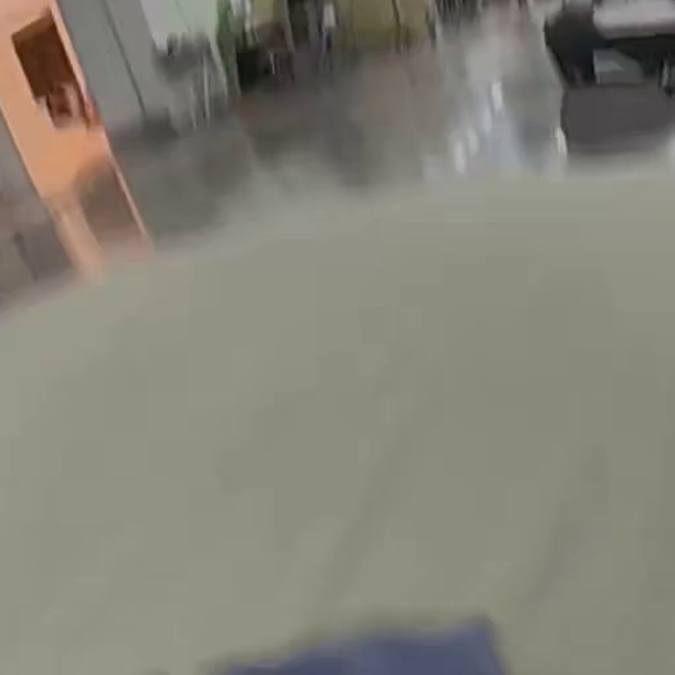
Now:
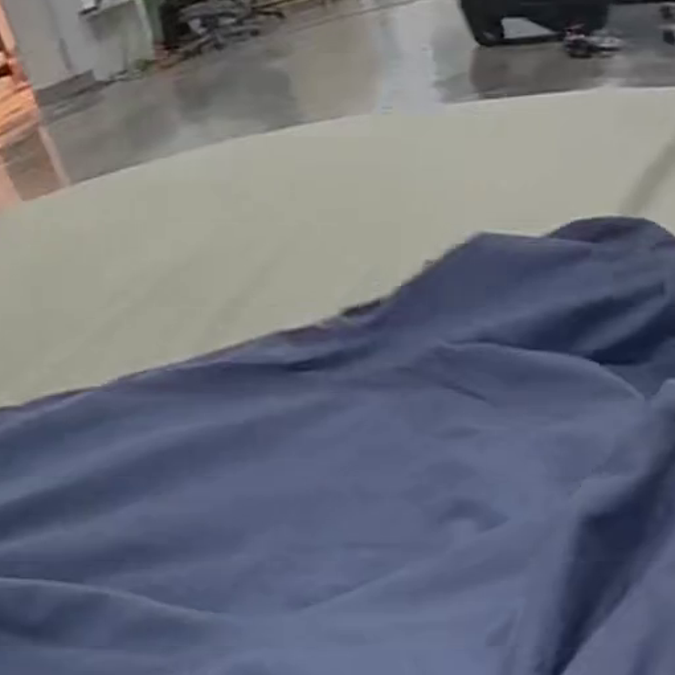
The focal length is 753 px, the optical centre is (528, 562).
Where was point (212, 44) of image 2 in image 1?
[288, 85]
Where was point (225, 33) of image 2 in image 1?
[301, 75]
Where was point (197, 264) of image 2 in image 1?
[305, 403]
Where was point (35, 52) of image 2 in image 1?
[108, 93]
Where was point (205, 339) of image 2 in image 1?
[334, 563]
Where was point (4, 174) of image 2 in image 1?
[82, 219]
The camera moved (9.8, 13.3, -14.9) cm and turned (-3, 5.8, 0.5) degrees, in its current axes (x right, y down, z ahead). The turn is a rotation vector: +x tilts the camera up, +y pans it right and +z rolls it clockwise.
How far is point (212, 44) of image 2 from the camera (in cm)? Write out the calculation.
Same point in image 1: (288, 85)
Lens distortion: too large to triangulate
Estimated depth ≈ 508.4 cm
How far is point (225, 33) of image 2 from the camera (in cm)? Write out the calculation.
Same point in image 1: (301, 75)
Lens distortion: too large to triangulate
Estimated depth ≈ 507.9 cm
